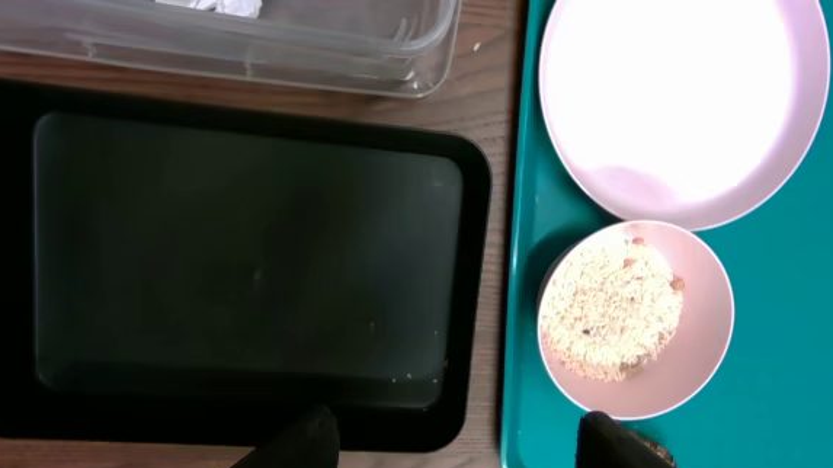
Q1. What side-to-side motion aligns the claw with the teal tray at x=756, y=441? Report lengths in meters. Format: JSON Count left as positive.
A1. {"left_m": -0.223}

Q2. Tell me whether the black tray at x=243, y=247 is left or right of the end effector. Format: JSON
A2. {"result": "left"}

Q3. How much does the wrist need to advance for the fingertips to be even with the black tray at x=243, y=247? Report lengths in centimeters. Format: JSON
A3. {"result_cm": 19.1}

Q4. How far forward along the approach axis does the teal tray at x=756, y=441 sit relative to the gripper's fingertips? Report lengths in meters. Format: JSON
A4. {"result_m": 0.186}

